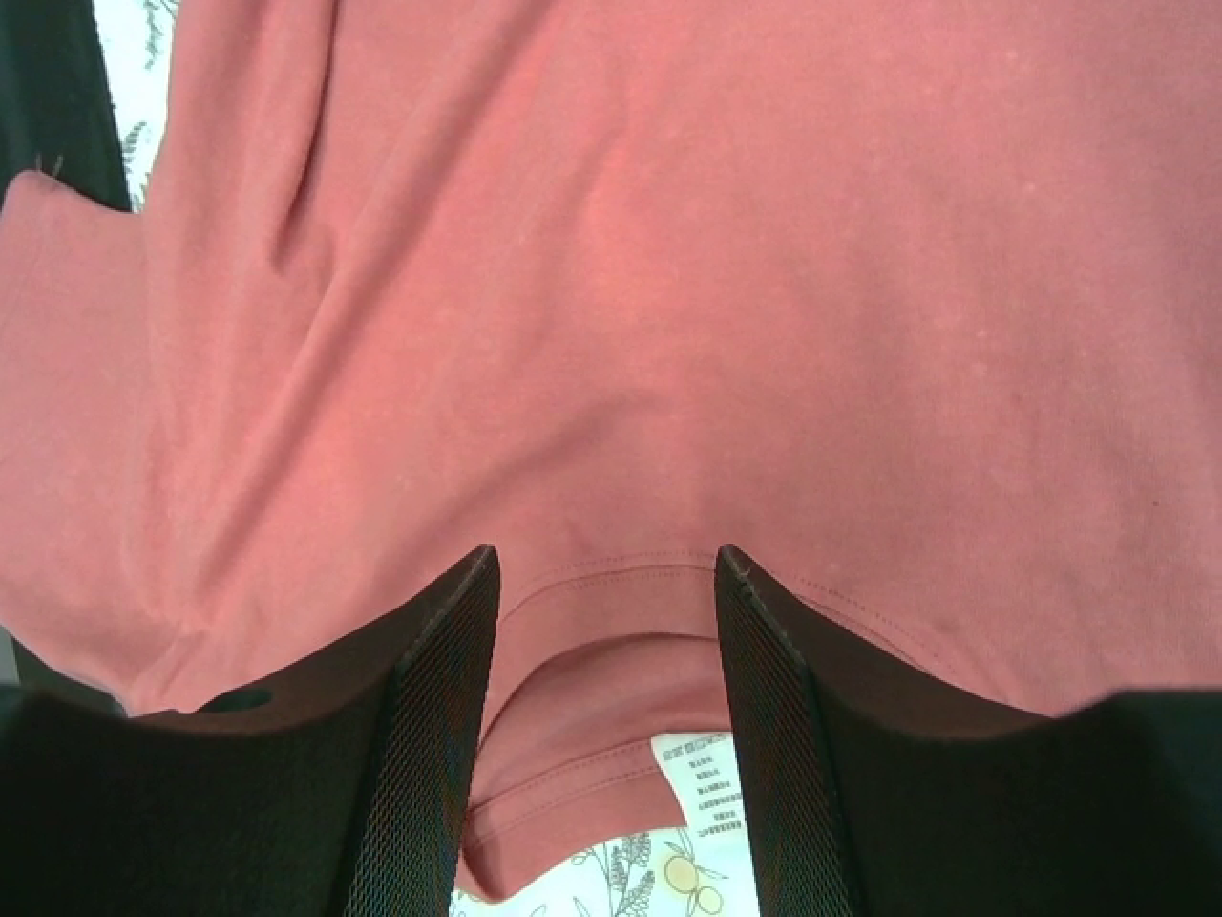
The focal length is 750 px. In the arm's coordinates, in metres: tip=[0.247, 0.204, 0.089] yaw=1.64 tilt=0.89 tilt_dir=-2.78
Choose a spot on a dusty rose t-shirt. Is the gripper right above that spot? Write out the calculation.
Dusty rose t-shirt: pixel (837, 287)
Spot straight below the gripper: (695, 524)
Offset right in the image ~ 0.040 m
Offset up in the image ~ 0.065 m
Image right, in the arm's axes = (cos(yaw), sin(yaw)) = (cos(1.64), sin(1.64)) = (-0.069, 0.998)
Image up, in the arm's axes = (-sin(yaw), cos(yaw)) = (-0.998, -0.069)
Move = offset right * image right + offset up * image up = 0.040 * (-0.069, 0.998) + 0.065 * (-0.998, -0.069) = (-0.068, 0.035) m
New position = tip + move = (0.247, 0.204) + (-0.068, 0.035) = (0.179, 0.239) m
Length of the move = sqrt((-0.068)**2 + 0.035**2) = 0.076 m
Lined up (within 0.02 m)? 0.076 >= 0.02, so no
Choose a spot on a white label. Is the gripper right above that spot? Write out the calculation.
White label: pixel (697, 763)
Spot straight below the gripper: (695, 524)
Offset right in the image ~ 0.002 m
Offset up in the image ~ -0.070 m
Image right, in the arm's axes = (cos(yaw), sin(yaw)) = (cos(1.64), sin(1.64)) = (-0.069, 0.998)
Image up, in the arm's axes = (-sin(yaw), cos(yaw)) = (-0.998, -0.069)
Move = offset right * image right + offset up * image up = 0.002 * (-0.069, 0.998) + (-0.070) * (-0.998, -0.069) = (0.070, 0.007) m
New position = tip + move = (0.247, 0.204) + (0.070, 0.007) = (0.317, 0.211) m
Length of the move = sqrt(0.070**2 + 0.007**2) = 0.070 m
Lined up (within 0.02 m)? 0.070 >= 0.02, so no
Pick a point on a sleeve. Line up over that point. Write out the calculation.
Sleeve: pixel (73, 339)
Spot straight below the gripper: (695, 524)
Offset right in the image ~ -0.263 m
Offset up in the image ~ 0.065 m
Image right, in the arm's axes = (cos(yaw), sin(yaw)) = (cos(1.64), sin(1.64)) = (-0.069, 0.998)
Image up, in the arm's axes = (-sin(yaw), cos(yaw)) = (-0.998, -0.069)
Move = offset right * image right + offset up * image up = -0.263 * (-0.069, 0.998) + 0.065 * (-0.998, -0.069) = (-0.047, -0.267) m
New position = tip + move = (0.247, 0.204) + (-0.047, -0.267) = (0.200, -0.063) m
Length of the move = sqrt((-0.047)**2 + (-0.267)**2) = 0.271 m
Lined up already (within 0.02 m)? 0.271 >= 0.02, so no
